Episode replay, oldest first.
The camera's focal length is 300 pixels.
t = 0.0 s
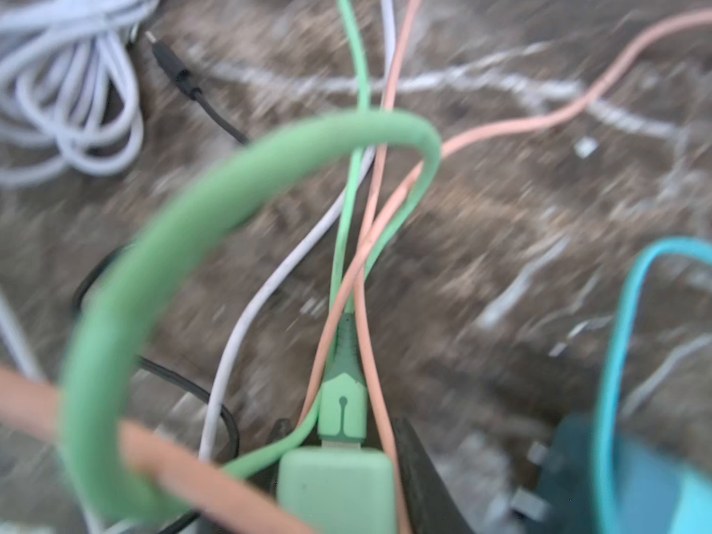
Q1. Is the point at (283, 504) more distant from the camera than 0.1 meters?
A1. no

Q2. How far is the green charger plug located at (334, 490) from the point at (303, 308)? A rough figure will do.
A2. ~0.05 meters

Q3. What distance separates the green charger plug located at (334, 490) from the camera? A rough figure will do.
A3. ~0.07 meters

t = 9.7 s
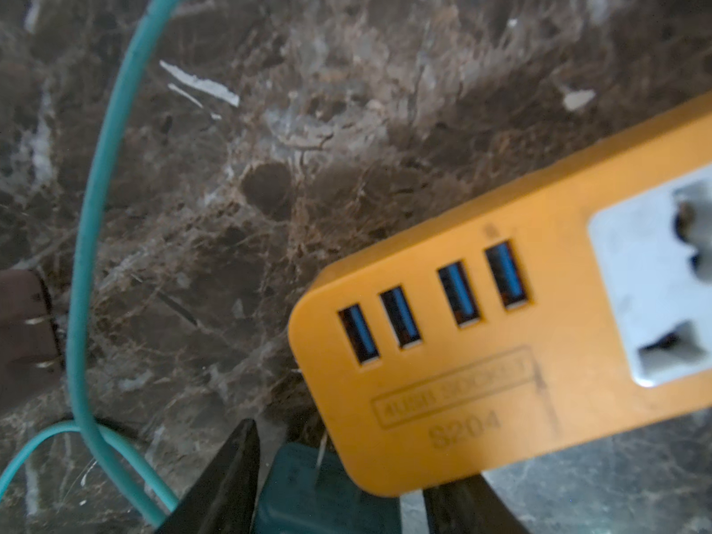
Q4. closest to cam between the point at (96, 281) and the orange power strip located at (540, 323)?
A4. the orange power strip located at (540, 323)

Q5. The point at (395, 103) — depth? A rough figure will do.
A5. ~0.08 meters

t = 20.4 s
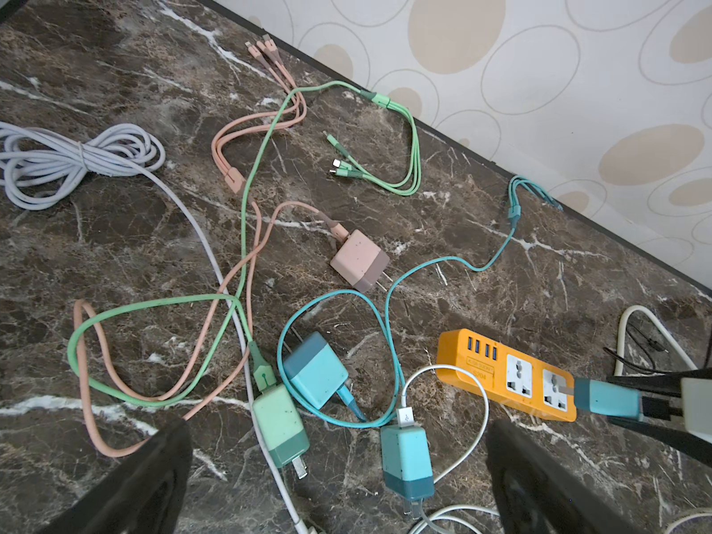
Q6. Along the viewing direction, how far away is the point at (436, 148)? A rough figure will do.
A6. ~0.42 meters

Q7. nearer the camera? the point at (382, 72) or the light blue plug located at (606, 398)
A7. the light blue plug located at (606, 398)

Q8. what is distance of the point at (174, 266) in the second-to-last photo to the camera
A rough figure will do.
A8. ~0.10 meters

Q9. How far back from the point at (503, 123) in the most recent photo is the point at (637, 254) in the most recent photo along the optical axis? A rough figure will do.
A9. ~0.10 meters

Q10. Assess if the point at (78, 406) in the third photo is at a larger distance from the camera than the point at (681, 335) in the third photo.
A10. no

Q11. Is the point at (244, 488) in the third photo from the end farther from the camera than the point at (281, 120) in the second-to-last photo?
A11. no

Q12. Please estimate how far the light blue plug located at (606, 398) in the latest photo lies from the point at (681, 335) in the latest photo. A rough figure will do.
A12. ~0.39 meters

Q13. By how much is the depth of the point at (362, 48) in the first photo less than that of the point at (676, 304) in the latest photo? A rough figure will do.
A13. 0.42 meters

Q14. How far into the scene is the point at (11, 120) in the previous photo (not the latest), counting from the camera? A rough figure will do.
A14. ~0.09 meters

